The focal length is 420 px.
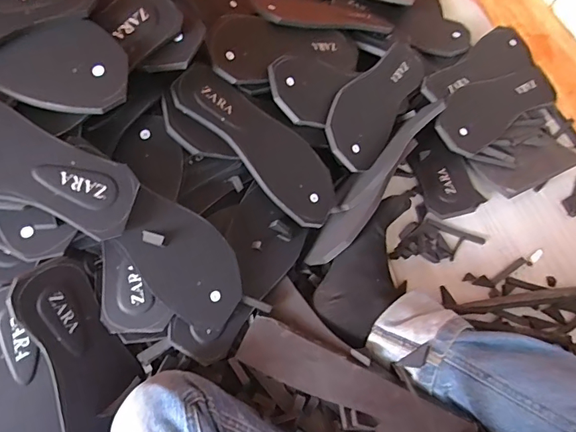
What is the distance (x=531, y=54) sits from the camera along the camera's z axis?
0.807 meters

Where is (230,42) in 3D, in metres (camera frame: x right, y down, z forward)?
(-0.078, -0.231, 0.549)

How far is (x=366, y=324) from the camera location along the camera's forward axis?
1.620 feet

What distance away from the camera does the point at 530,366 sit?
444 millimetres

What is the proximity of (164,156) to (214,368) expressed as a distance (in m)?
0.257

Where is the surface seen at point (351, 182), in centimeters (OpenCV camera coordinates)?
(8.9, -4.8, 61.1)

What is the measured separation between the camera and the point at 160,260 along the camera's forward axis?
44.3 centimetres

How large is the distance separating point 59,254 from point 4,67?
0.192 metres

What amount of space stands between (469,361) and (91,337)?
1.302 ft

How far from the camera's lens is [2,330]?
0.386 m

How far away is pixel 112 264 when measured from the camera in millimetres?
445

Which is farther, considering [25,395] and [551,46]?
[551,46]

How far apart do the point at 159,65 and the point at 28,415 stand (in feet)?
1.302

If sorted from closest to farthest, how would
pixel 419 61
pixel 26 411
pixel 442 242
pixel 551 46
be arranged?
pixel 26 411 < pixel 442 242 < pixel 419 61 < pixel 551 46

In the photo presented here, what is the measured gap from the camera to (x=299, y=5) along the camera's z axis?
66.0 cm

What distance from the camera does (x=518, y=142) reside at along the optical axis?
70.9 cm

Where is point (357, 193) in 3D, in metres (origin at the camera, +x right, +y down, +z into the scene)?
(0.090, -0.030, 0.567)

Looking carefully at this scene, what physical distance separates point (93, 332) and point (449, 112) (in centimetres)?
58.5

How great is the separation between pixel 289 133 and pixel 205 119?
0.120 m

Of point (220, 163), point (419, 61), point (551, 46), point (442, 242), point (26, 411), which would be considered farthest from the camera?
point (551, 46)

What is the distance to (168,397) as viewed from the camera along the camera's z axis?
0.387m

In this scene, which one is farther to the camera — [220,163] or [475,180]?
[475,180]

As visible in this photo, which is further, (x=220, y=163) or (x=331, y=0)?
(x=331, y=0)
